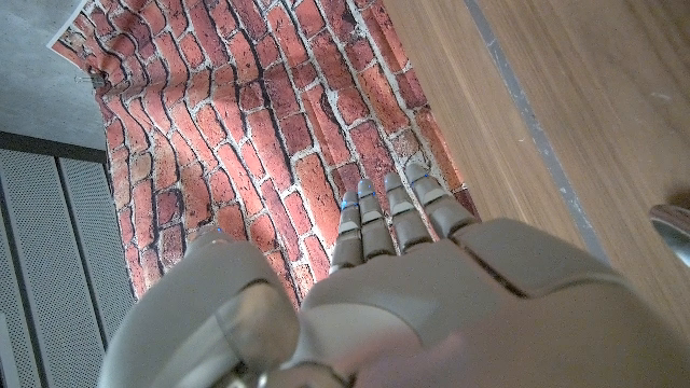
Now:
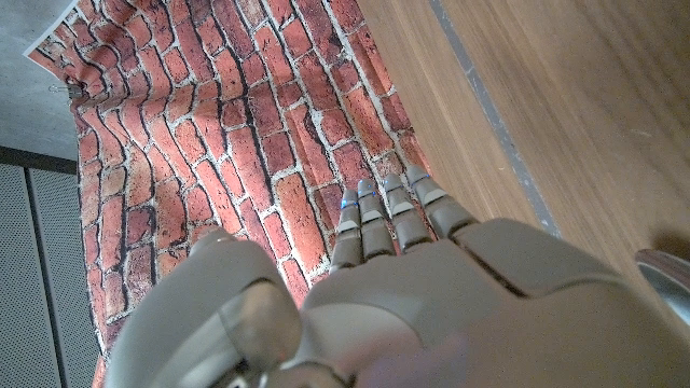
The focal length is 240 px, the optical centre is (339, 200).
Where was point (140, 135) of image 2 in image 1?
[163, 121]
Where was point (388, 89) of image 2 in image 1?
[403, 66]
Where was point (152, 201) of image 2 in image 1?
[178, 184]
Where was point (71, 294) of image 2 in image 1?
[106, 274]
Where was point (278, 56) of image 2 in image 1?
[292, 36]
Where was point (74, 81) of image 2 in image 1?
[97, 71]
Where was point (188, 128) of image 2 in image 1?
[208, 113]
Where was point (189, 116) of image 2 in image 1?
[208, 101]
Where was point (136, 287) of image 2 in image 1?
[170, 263]
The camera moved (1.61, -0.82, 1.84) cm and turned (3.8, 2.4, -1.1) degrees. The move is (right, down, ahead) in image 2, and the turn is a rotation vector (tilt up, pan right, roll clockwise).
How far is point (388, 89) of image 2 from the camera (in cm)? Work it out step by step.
Match in image 1: (403, 66)
Lens distortion: small, but non-square pixels can throw off triangulation
Depth by eye ≈ 55.1 cm
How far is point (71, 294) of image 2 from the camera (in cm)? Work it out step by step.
Match in image 1: (106, 274)
Lens distortion: small, but non-square pixels can throw off triangulation
Depth by eye ≈ 109.5 cm
